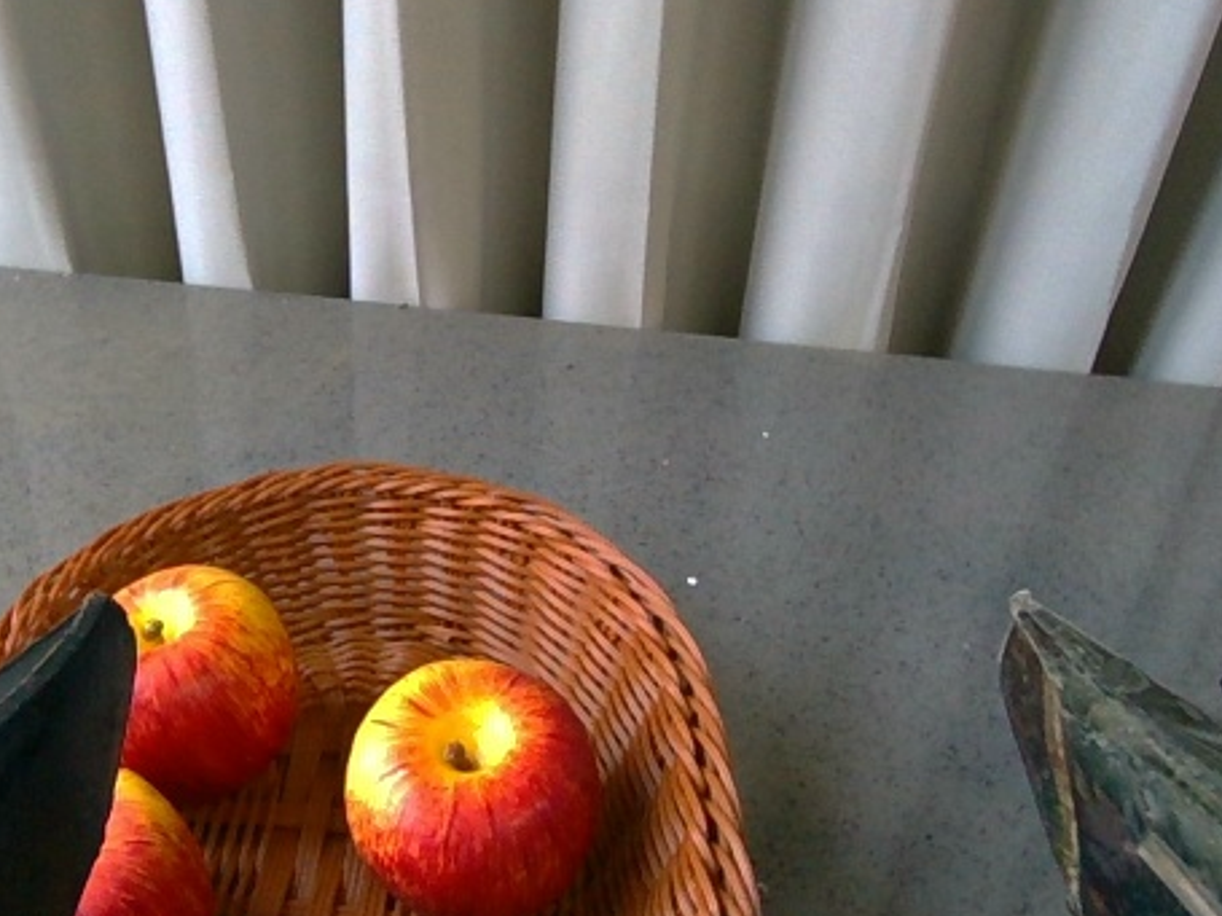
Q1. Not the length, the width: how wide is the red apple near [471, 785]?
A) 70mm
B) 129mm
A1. A) 70mm

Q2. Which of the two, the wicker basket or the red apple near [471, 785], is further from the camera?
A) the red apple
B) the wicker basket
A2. B) the wicker basket

